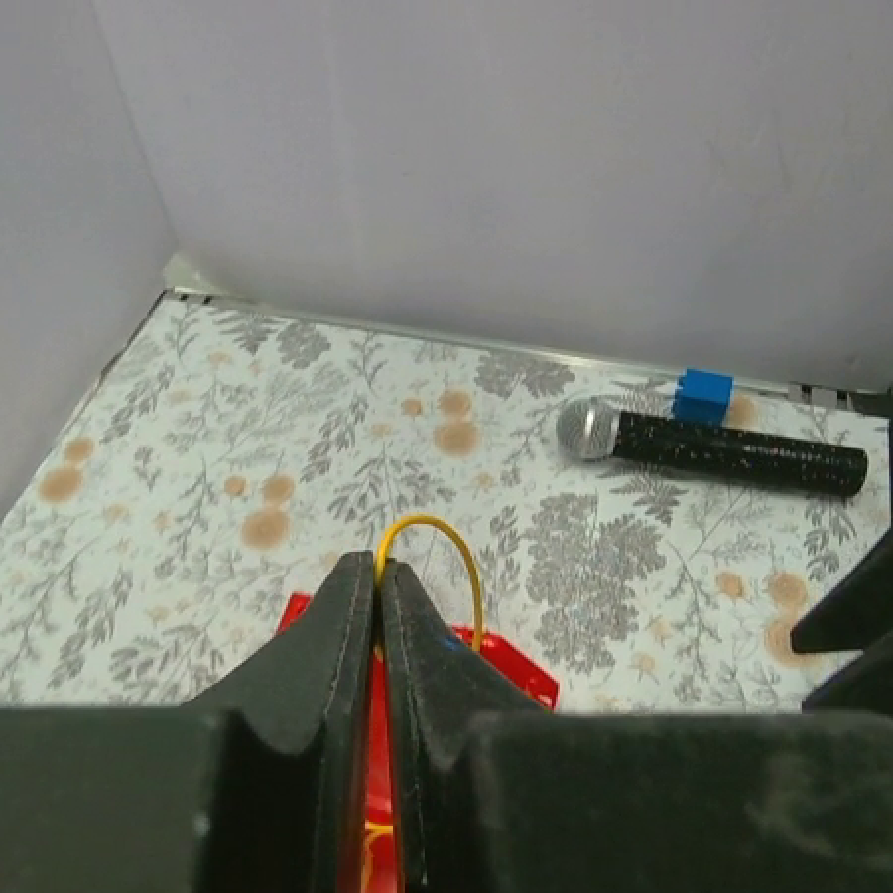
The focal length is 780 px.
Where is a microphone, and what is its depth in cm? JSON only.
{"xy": [596, 431], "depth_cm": 62.3}
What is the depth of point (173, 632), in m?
0.593
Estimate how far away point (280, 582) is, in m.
0.610
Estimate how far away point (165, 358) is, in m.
0.784
